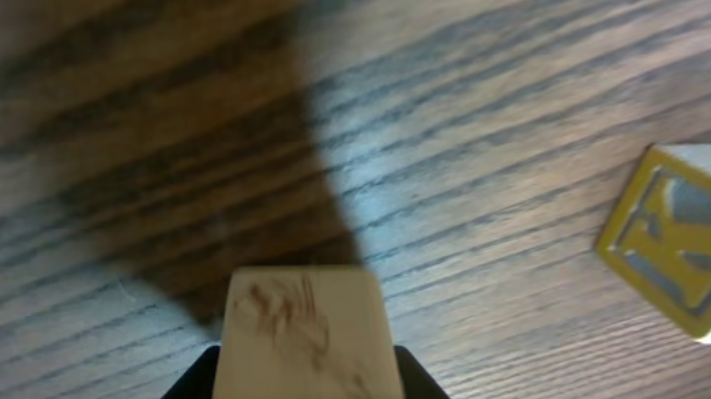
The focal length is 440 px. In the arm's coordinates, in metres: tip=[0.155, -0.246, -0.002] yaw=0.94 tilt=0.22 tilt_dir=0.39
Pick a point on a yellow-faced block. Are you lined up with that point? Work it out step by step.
Yellow-faced block: at (666, 245)
Going straight down, the gripper lands at: (286, 328)
Error right in the picture: about 0.078 m
Error up in the picture: about 0.025 m
Picture right, in the arm's axes = (cos(yaw), sin(yaw)) = (cos(0.94), sin(0.94)) = (0.590, 0.808)
Picture up, in the arm's axes = (-sin(yaw), cos(yaw)) = (-0.808, 0.590)
Move = error right * picture right + error up * picture up = 0.078 * (0.590, 0.808) + 0.025 * (-0.808, 0.590) = (0.026, 0.078) m
Target = tip + move = (0.155, -0.246) + (0.026, 0.078) = (0.181, -0.168) m
Length of the move = sqrt(0.026^2 + 0.078^2) = 0.082 m
Lined up (within 0.02 m)? 0.082 >= 0.02, so no
